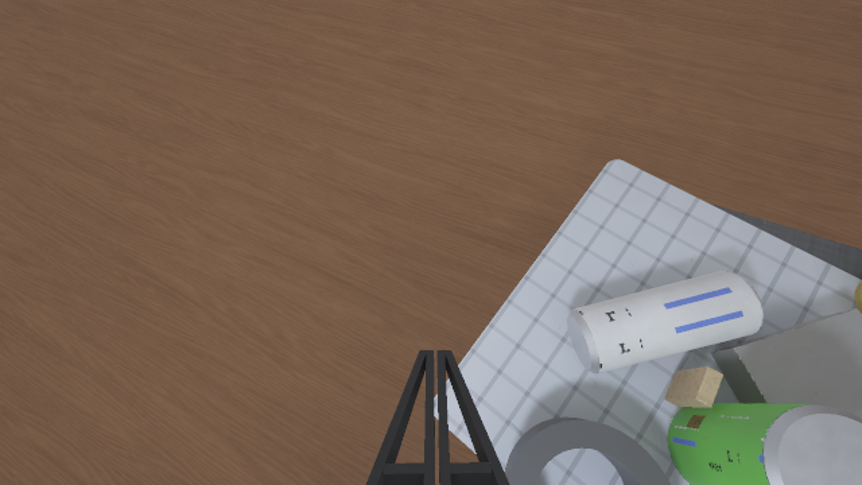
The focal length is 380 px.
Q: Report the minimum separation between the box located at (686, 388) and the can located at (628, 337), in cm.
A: 1.3
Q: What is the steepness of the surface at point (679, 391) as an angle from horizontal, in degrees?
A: 90
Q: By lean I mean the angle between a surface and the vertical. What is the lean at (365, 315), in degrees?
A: 90
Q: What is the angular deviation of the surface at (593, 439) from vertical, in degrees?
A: 90
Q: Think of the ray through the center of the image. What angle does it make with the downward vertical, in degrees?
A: 23
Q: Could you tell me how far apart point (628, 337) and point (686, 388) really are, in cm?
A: 5.8
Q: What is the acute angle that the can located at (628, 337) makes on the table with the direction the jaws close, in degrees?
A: 13
